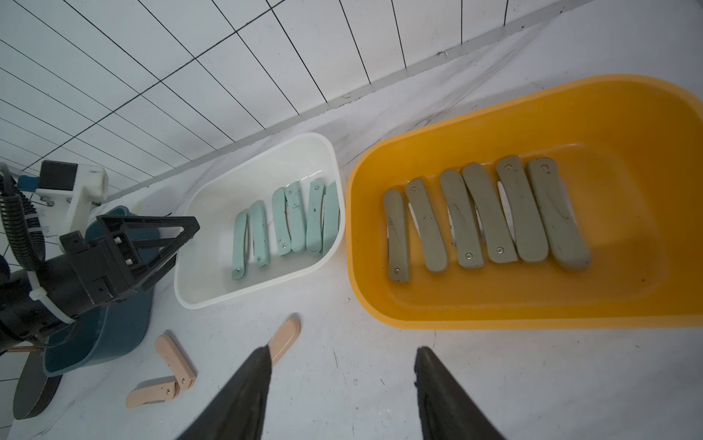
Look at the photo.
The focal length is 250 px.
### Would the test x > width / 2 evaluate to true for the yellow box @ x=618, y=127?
Yes

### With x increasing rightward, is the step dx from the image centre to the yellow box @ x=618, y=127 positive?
Yes

